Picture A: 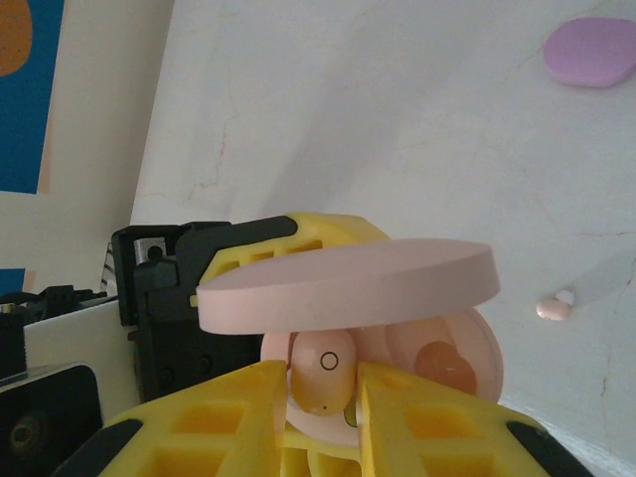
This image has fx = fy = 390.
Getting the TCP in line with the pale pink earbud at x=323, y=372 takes 0.0 centimeters right and 0.7 centimeters up.
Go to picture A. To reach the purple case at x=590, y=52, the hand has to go right.
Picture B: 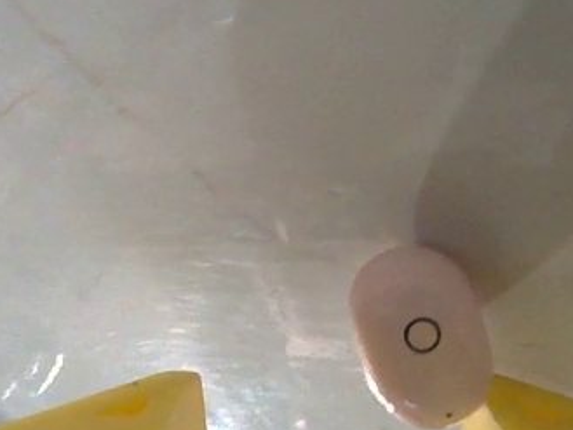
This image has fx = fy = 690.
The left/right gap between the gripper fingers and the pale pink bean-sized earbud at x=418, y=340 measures 1.0 centimeters right.
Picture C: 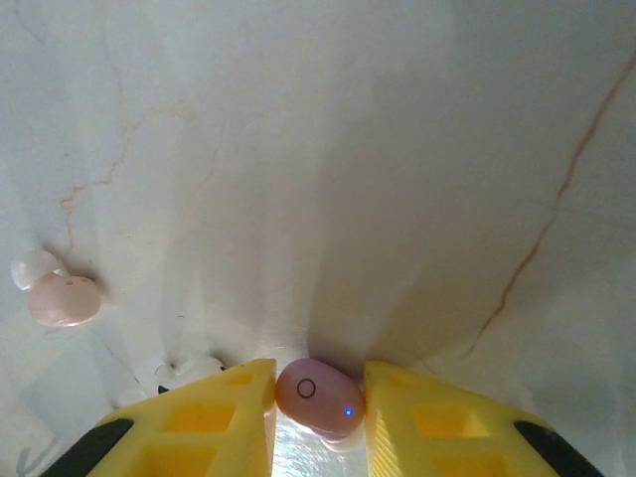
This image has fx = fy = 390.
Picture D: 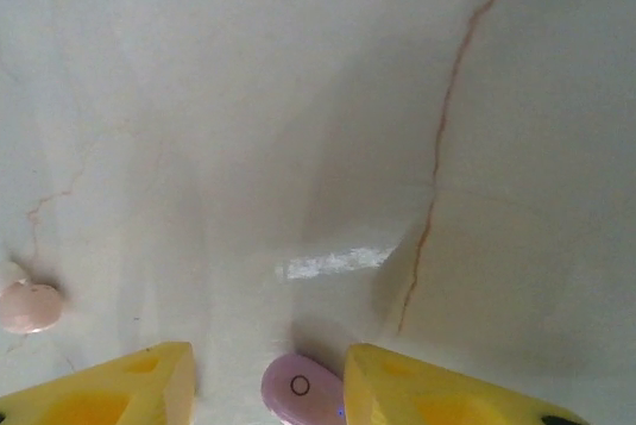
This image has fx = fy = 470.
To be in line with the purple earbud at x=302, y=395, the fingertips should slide 0.7 centimeters right.
